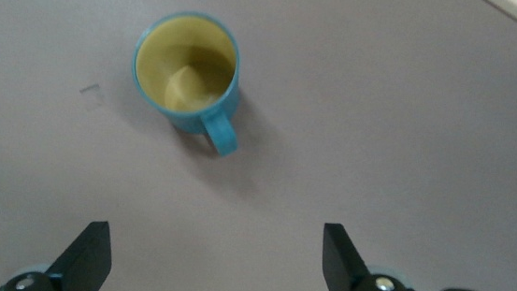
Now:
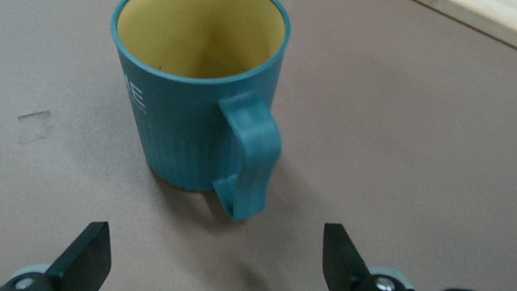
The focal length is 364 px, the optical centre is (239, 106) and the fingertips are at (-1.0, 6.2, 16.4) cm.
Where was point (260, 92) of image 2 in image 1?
[223, 108]
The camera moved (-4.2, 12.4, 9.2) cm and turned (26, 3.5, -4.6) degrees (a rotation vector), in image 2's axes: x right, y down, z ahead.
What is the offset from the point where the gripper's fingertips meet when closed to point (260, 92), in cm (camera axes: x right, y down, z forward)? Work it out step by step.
Same point in image 1: (223, 108)
Lens distortion: small
Without the rotation = (223, 108) rotated by (-26, -3.5, 4.6) degrees = (190, 284)
Shift in y = 284 - 92 = 192 px
Pixels from centre = 284 - 106 = 178 px
Depth = (focal length * move down - pixels from centre * move ahead) / shift = (364 * 12.4 - 178 * 9.2) / 192 = (4513.6 - 1637.6) / 192 = 2876 / 192 = 15.0 cm
Right of the camera = (x - centre x) * depth / focal length = (260 - 239) * 15.0 / 364 = 0.9 cm
Down from the camera = (y - centre y) * depth / focal length = (92 - 106) * 15.0 / 364 = -0.6 cm
From the fingertips = (right, down, depth) - fingertips = (0.9, -0.6, 15.0) - (-1.0, 6.2, 16.4) = (1.9, -6.8, -1.4) cm
Would the fingertips close on that exact spot? no
